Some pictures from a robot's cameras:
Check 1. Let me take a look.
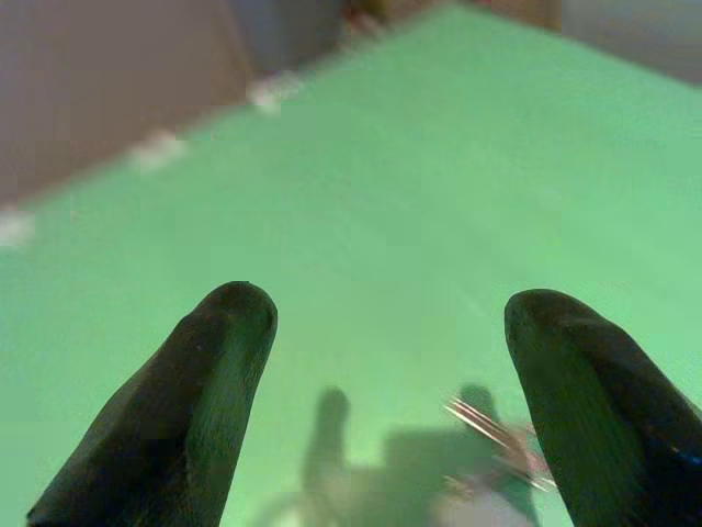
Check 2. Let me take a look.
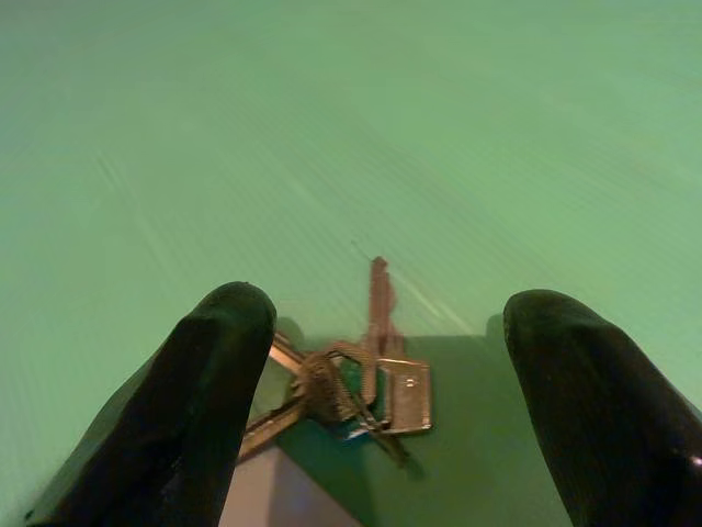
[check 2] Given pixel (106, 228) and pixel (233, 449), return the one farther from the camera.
pixel (106, 228)
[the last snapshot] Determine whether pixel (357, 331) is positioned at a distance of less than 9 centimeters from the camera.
nope
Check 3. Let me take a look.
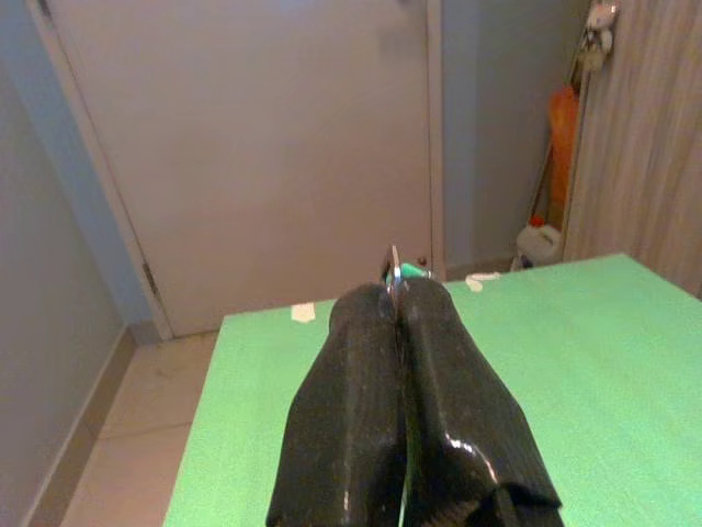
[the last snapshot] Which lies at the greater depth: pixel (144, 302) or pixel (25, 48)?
pixel (144, 302)
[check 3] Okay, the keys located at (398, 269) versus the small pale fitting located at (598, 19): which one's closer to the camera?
the keys
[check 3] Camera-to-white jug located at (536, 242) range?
115.1 centimeters
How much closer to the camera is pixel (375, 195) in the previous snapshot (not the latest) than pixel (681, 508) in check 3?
18.5 centimeters
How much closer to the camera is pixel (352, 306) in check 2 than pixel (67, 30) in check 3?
80.1 centimeters
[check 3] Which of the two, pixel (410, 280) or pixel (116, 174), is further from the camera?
pixel (116, 174)
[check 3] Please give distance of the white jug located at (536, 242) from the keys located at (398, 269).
114.8 centimeters
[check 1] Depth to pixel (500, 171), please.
25.7 centimeters
